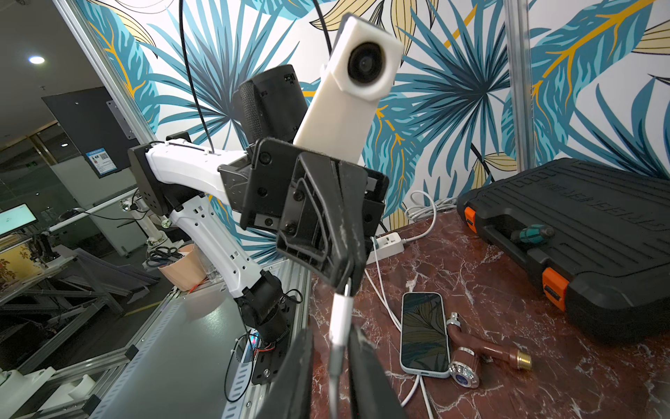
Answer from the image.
<question>is the spot at (197,357) closer than 40 inches to the camera</question>
<answer>yes</answer>
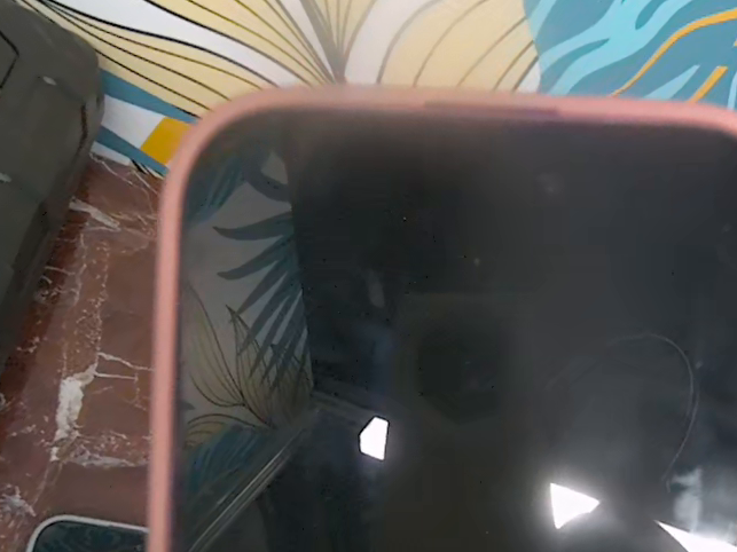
<question>is the spot at (190,513) closer than 7.4 inches to the camera</question>
<answer>yes</answer>
